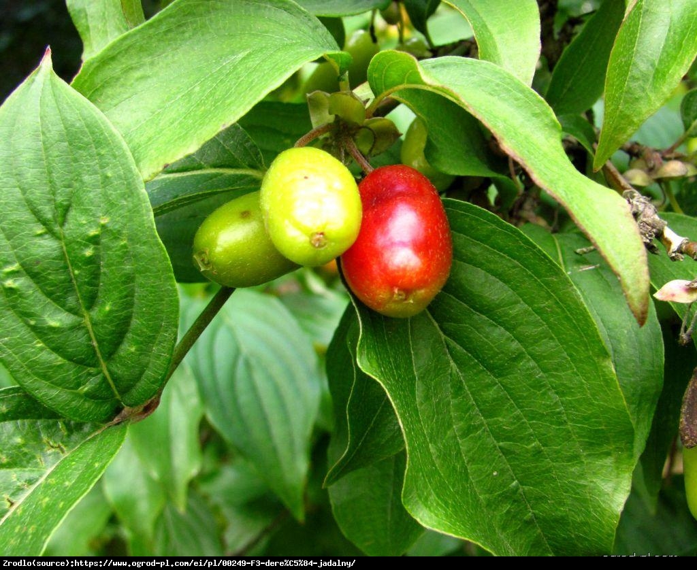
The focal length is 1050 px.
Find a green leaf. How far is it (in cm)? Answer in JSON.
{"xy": [505, 400], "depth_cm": 13.2}
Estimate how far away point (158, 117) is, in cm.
12.1
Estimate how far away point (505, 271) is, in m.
0.131
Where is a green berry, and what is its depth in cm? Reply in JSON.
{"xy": [310, 206], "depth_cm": 11.7}
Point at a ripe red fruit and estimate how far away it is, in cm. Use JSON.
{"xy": [399, 243], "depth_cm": 12.2}
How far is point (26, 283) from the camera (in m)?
0.127
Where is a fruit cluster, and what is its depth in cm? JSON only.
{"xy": [334, 228], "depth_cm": 11.8}
